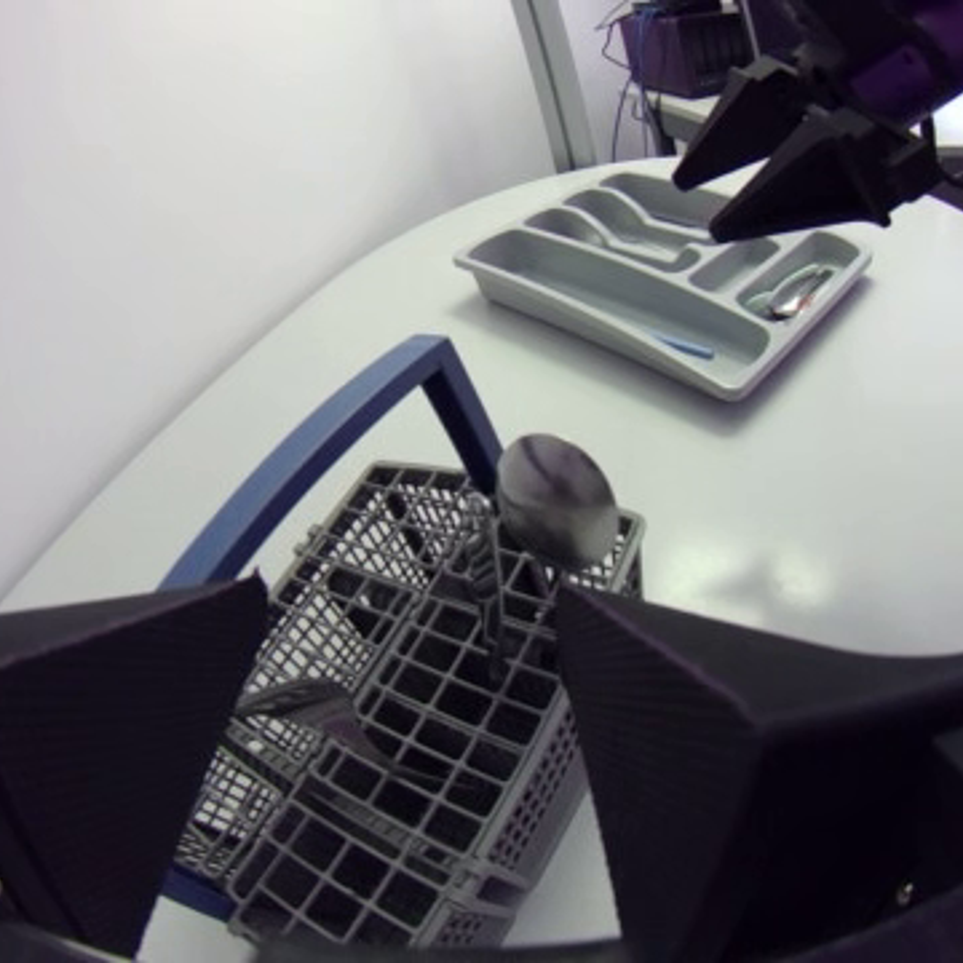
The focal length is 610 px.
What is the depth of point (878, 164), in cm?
17.6
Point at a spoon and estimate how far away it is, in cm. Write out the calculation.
Pixel: (552, 496)
Endpoints: (497, 472), (617, 532)
Apparent size = √((617 - 497)² + (532 - 472)²) = 134 px
True size ≈ 4.1 cm
Distance from the camera = focal length × true size / apparent size = 610 × 4.1 / 134 = 18.7 cm
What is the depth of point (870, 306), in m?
0.467
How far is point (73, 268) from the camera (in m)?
0.566
